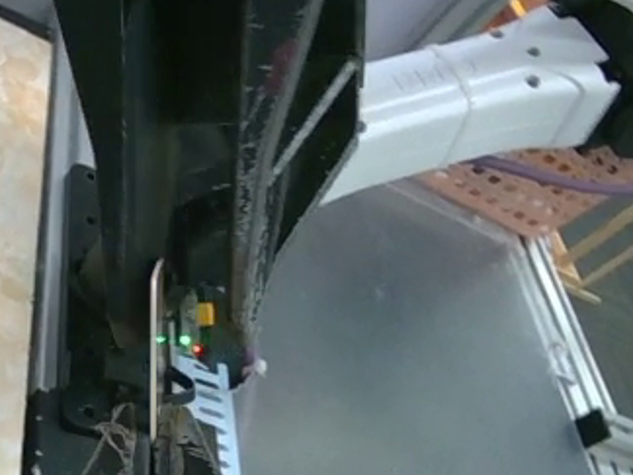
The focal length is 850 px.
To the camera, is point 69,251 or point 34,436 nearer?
point 34,436

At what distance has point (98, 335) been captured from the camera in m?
0.459

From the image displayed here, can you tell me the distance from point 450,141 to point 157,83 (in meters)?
0.306

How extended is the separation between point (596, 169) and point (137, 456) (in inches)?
32.15

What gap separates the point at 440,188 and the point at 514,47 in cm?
39.1

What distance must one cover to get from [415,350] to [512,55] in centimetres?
27.6

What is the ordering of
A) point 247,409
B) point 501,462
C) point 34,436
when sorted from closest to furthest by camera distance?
point 34,436, point 247,409, point 501,462

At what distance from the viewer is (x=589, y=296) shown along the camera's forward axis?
3311 millimetres

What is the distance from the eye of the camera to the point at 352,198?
0.780m

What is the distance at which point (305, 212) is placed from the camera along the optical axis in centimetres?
21.8

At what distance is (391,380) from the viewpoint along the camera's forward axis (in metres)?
0.646

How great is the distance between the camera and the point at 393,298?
2.366 ft

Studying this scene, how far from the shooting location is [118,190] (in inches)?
7.13

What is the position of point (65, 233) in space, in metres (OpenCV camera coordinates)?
(-0.154, -0.003, 0.503)

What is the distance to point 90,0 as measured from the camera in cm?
17.7

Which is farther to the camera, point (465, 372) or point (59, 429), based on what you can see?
point (465, 372)

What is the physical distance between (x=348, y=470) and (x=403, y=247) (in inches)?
11.01

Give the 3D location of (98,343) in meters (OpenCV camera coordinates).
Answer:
(-0.121, 0.059, 0.457)

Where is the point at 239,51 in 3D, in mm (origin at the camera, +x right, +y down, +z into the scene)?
(-18, -41, 192)

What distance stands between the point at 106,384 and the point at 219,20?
0.294 meters

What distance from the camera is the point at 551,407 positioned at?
2.566 ft

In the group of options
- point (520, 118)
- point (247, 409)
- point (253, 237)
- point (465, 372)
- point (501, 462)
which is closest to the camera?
point (253, 237)

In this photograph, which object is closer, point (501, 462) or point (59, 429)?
point (59, 429)
